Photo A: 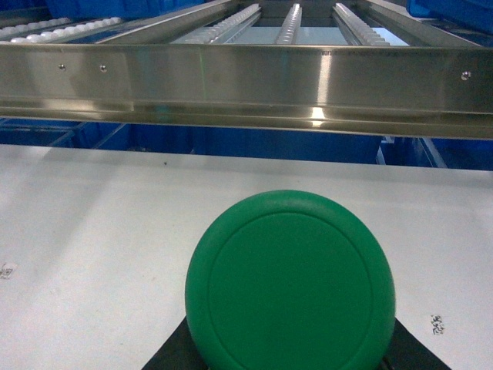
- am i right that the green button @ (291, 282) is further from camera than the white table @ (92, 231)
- no
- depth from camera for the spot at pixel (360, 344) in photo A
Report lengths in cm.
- Depth: 6.1 cm.
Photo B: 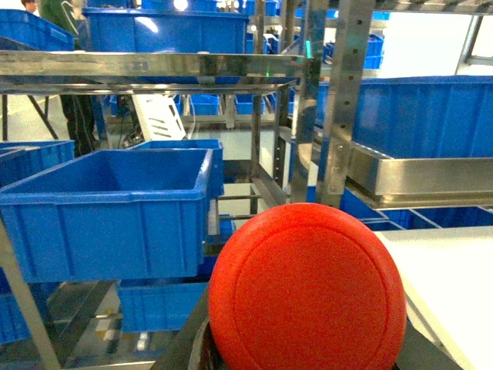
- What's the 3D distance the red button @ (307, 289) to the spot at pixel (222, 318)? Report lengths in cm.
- Roughly 1.9 cm in a straight line.
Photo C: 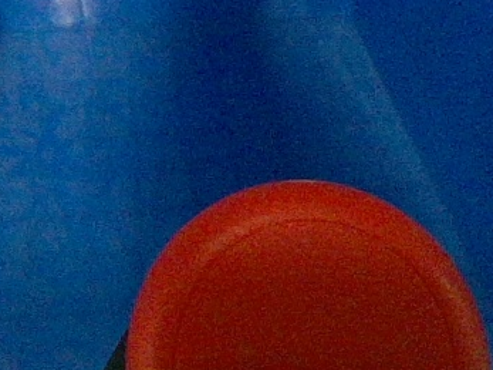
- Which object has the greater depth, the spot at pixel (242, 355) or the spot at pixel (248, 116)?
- That would be the spot at pixel (248, 116).
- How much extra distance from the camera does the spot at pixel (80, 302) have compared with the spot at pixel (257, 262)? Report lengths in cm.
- The spot at pixel (80, 302) is farther by 24.6 cm.
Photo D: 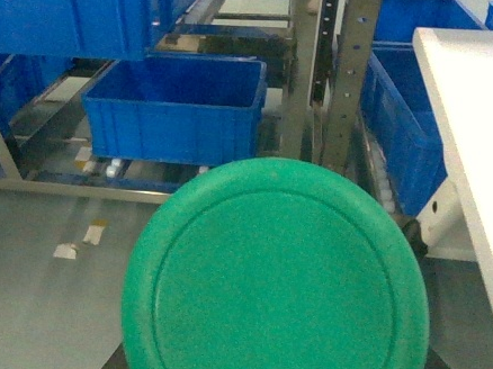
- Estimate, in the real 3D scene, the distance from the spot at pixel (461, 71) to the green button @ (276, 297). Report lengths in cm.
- Approximately 57.5 cm.
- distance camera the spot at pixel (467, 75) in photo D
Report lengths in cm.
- I'd say 55.0 cm.
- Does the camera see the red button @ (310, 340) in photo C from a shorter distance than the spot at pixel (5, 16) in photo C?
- yes
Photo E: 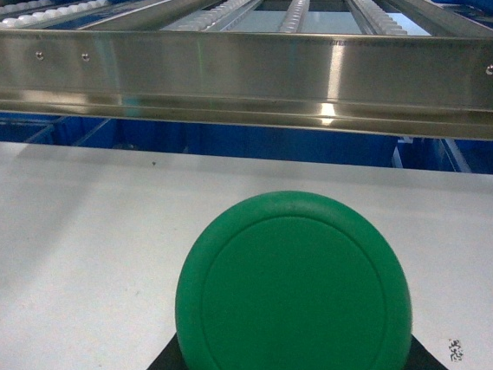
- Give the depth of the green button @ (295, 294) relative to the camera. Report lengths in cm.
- Close to 6.3 cm.
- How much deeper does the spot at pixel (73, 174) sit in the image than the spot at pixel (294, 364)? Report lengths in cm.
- Around 41.4 cm, I think.
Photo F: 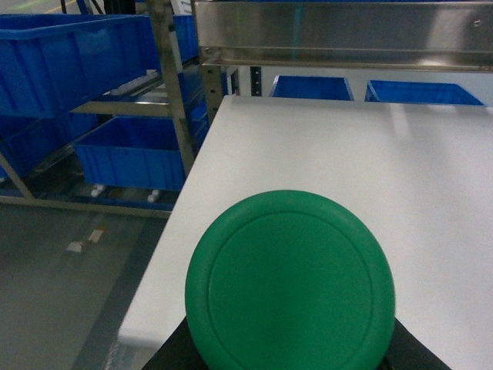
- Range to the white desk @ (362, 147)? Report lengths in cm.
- I'd say 50.5 cm.
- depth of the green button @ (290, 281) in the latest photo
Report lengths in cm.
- Estimated at 6.4 cm.
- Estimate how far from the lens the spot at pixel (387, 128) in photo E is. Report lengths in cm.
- Approximately 37.1 cm.
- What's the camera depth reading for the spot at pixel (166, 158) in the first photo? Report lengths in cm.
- 48.9 cm.
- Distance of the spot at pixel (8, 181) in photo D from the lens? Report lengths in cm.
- Roughly 107.4 cm from the viewpoint.
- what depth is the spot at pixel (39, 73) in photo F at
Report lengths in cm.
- The depth is 61.9 cm.
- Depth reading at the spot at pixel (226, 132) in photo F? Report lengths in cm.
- I'd estimate 55.7 cm.
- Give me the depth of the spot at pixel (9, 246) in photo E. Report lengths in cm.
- Looks like 39.0 cm.
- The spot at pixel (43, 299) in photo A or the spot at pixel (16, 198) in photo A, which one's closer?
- The nearer one is the spot at pixel (43, 299) in photo A.
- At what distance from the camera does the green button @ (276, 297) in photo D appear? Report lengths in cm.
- Approximately 6.8 cm.
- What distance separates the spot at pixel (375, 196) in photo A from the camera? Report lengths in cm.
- The camera is 41.3 cm from the spot at pixel (375, 196) in photo A.
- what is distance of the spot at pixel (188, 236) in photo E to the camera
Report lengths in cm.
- Approximately 38.6 cm.
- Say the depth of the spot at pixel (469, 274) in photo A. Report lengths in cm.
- About 32.6 cm.
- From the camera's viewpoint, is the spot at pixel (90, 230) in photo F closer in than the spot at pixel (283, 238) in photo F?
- no
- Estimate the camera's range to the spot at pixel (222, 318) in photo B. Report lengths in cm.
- Approximately 6.4 cm.
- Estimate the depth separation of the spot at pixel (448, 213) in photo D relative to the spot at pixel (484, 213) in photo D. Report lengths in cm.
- About 28.4 cm further away.
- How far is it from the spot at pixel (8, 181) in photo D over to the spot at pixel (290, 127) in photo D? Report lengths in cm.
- I get 71.0 cm.
